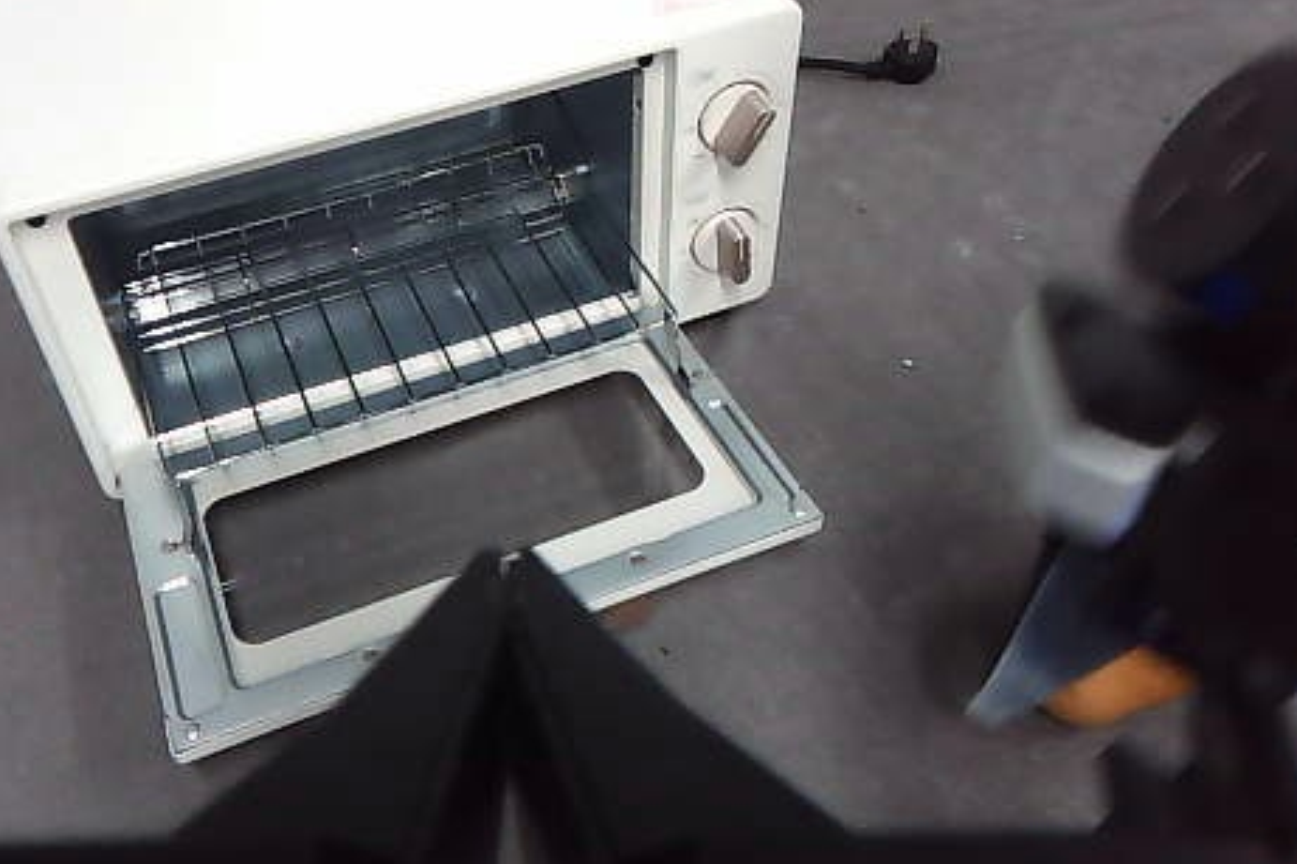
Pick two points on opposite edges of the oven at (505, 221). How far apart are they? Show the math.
Actual span ≈ 35.6 cm
Endpoints: (54, 379), (790, 123)
Span in the image = √((790 - 54)² + (379 - 123)²) = 779 px
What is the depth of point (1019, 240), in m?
0.753
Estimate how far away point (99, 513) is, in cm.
65.2
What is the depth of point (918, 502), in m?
0.620
